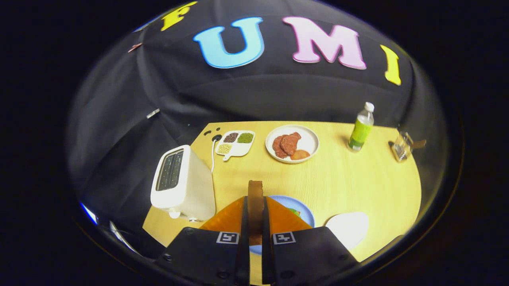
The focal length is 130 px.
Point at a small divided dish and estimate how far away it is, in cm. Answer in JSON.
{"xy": [234, 145], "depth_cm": 54.0}
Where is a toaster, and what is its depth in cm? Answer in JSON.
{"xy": [183, 187], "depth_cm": 23.5}
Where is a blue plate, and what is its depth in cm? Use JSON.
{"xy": [288, 201], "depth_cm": 31.2}
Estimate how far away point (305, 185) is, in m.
0.361
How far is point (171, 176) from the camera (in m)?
0.266
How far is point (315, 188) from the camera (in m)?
0.345
